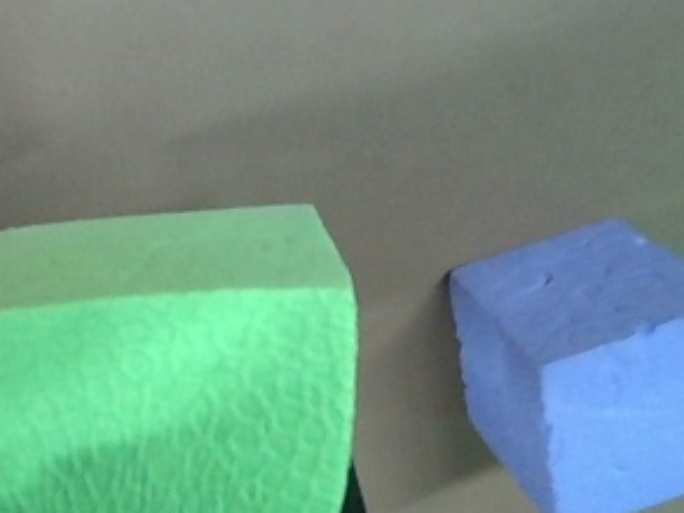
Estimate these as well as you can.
Query: Camera-to-green block @ <144, 453> range? (Unit: inches)
Result: ~5.0 inches.
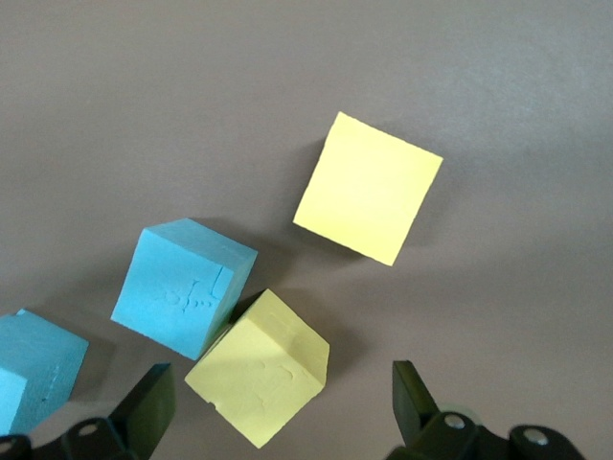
Query: Camera-to-yellow block @ <261, 370> range? (Unit: inches)
Result: ~8.5 inches.
